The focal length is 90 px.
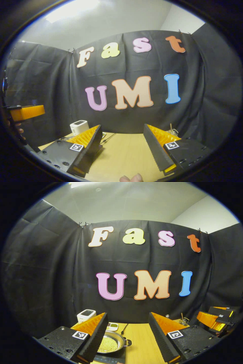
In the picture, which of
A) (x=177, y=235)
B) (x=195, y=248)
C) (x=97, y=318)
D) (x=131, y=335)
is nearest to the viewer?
(x=97, y=318)

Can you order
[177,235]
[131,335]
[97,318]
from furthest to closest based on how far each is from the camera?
[177,235] → [131,335] → [97,318]

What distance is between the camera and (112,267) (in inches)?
32.08

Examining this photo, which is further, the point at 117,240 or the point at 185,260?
the point at 117,240

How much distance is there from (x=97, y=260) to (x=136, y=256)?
0.39 m

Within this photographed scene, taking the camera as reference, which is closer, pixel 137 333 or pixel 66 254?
pixel 137 333

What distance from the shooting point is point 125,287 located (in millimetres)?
764

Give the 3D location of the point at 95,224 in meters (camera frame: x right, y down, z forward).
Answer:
(-0.354, -0.729, 0.945)

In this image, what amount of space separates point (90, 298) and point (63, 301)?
0.30m

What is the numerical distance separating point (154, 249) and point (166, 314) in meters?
0.77

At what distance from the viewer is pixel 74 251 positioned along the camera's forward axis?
0.89 m

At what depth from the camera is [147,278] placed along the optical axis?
0.72 meters

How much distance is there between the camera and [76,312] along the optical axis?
83.8cm

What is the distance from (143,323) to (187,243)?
3.542ft

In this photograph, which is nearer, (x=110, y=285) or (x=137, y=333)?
(x=137, y=333)

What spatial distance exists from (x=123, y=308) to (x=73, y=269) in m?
0.73

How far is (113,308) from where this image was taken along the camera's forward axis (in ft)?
2.57

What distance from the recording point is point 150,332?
0.55 m

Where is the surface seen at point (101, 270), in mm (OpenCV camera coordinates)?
(-194, -26, 833)

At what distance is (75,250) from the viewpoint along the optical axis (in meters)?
0.91

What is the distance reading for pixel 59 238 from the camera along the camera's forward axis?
2.067 feet

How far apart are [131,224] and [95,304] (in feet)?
3.52

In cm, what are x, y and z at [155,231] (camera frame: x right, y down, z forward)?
(35.3, -51.7, 77.4)
